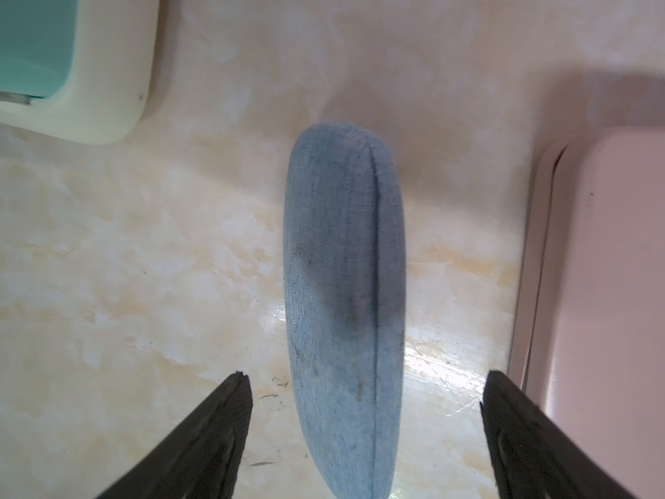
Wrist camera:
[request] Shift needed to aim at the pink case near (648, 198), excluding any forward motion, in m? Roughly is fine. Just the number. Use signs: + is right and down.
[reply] (0.10, -0.05)
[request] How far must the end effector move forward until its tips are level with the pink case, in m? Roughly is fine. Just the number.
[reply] 0.03
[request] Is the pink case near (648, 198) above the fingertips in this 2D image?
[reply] yes
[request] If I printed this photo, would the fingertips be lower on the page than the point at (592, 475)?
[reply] no
